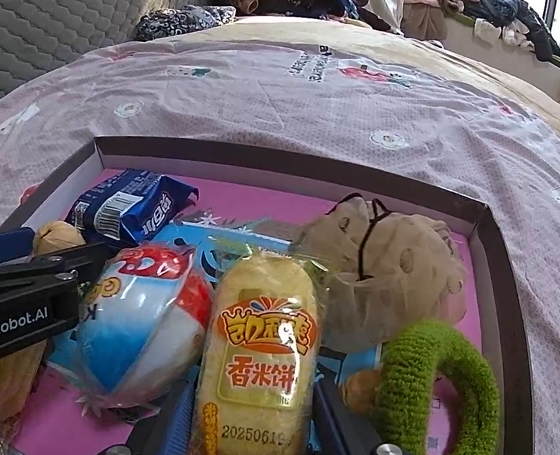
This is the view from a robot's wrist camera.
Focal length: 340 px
Depth estimate for point (540, 254), please. In centimeters, please. Round it.

21 centimeters

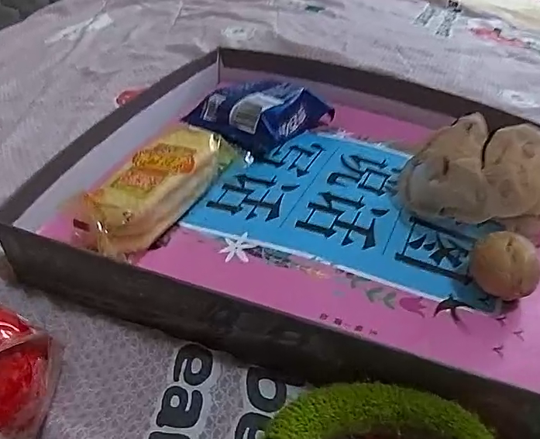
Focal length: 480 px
Depth estimate for point (470, 347), please. In centimeters, please. Round it.

18 centimeters

